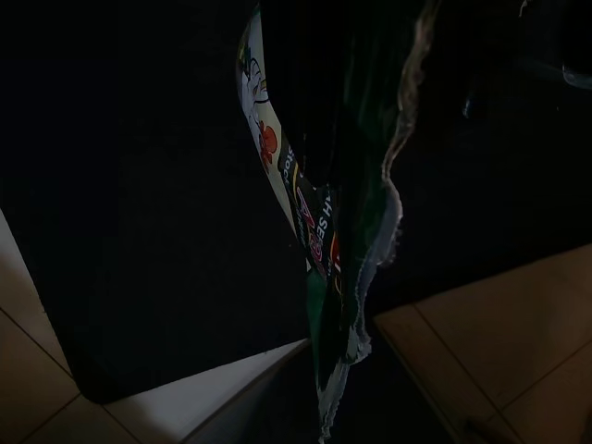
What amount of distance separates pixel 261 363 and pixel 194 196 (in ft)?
1.131

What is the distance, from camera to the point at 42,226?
65.6cm

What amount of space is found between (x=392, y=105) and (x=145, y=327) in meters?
0.722

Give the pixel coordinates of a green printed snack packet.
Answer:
(338, 240)

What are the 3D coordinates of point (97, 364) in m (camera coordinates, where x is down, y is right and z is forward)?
(0.263, -0.380, 0.698)

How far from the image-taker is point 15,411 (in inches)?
27.73

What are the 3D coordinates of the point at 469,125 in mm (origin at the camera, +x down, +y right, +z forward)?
(-184, 312, 654)

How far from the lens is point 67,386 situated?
702mm

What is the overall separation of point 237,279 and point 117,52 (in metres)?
0.443

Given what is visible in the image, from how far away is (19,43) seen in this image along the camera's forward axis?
0.608 metres

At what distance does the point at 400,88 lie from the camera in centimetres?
7.1

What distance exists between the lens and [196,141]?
2.102 feet

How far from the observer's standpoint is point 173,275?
0.677 metres

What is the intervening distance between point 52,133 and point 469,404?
97.0 cm

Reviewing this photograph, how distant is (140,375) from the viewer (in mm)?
705
